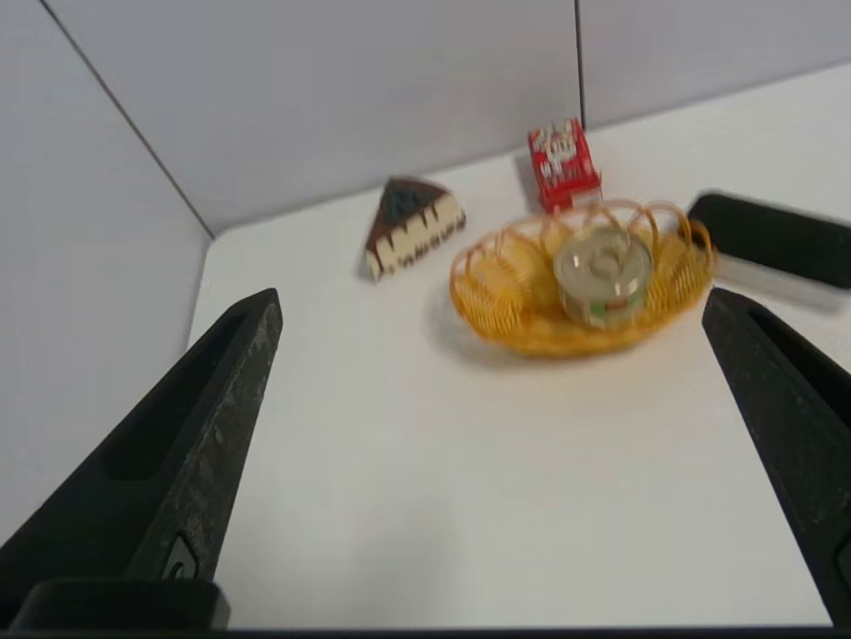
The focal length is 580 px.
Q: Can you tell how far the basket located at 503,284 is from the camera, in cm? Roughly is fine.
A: Roughly 44 centimeters.
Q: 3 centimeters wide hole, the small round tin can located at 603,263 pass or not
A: no
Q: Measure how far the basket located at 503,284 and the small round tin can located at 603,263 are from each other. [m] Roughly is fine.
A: It comes to 0.08 meters.
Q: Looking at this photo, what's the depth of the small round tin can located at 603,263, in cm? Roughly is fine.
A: 40 centimeters from the camera.
